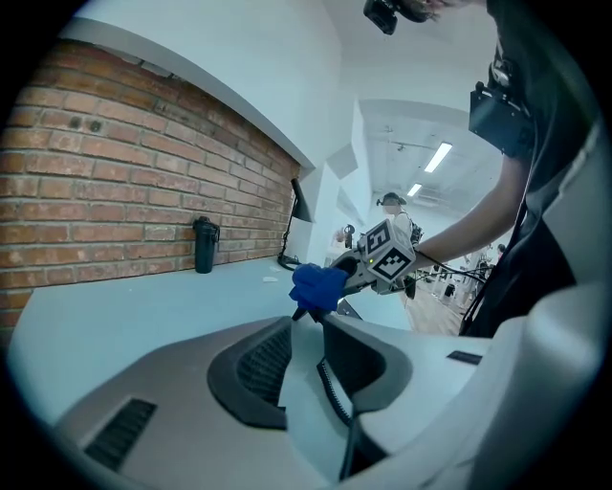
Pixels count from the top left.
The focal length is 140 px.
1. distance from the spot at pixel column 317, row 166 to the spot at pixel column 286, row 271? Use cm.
approx. 73.5 cm
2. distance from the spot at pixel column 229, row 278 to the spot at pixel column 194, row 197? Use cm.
approx. 33.6 cm
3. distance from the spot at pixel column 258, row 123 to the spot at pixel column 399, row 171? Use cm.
approx. 444.5 cm
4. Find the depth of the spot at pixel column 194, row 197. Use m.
approx. 0.448 m
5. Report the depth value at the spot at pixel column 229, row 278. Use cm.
approx. 50.7 cm
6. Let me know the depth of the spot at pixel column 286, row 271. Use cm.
approx. 73.6 cm
